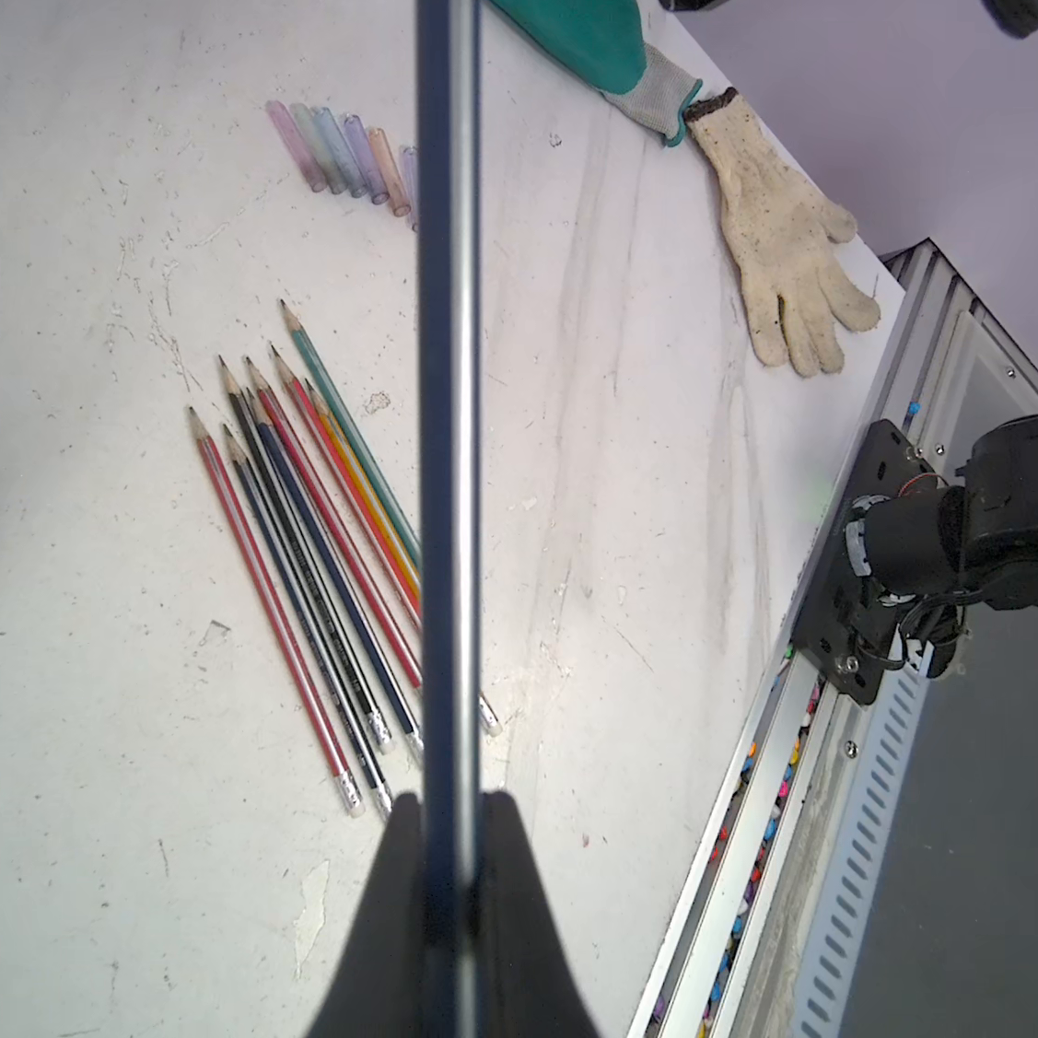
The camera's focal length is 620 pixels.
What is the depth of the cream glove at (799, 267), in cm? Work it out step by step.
Physical size ~ 20.4 cm
Edges: (752, 109), (831, 372)
Size in the image = sqrt((831 - 752)**2 + (372 - 109)**2) = 275 px
Distance = focal length * physical size / size in the image = 620 * 20.4 / 275 = 46.0 cm
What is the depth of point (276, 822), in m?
0.26
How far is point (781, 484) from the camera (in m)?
0.43
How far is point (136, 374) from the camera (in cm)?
28.0
